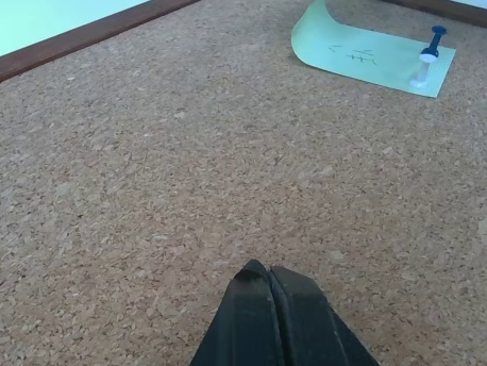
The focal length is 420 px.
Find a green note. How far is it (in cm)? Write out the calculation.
Pixel: (383, 60)
Opposite edges: (297, 23), (443, 82)
Apparent span = √((443 - 297)² + (82 - 23)²) = 157 px
Actual span ≈ 7.2 cm
Depth = focal length × actual span / apparent span = 420 × 7.2 / 157 = 19.3 cm
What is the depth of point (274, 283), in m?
0.088
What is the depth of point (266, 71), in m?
0.181
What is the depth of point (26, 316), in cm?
10.2
